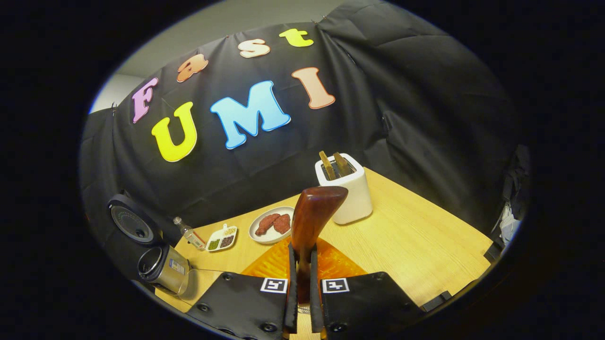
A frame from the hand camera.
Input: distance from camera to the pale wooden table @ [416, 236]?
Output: About 24.4 centimetres.
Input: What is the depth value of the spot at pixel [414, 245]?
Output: The camera is 22.3 centimetres from the spot at pixel [414, 245].
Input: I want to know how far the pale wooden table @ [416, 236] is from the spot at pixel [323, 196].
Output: It comes to 32.4 centimetres.
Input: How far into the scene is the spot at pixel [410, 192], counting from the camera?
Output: Roughly 39.1 centimetres.
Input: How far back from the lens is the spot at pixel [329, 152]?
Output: Looks like 86.1 centimetres.
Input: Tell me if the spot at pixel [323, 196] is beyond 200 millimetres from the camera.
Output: No
